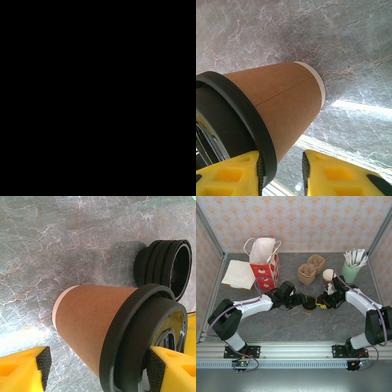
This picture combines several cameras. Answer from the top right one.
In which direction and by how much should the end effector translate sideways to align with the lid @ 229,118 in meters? About 0.029 metres left, I think.
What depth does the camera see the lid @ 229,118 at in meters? The camera is 0.083 metres from the lid @ 229,118.
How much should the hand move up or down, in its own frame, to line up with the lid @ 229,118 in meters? 0.026 metres up relative to the gripper axis.
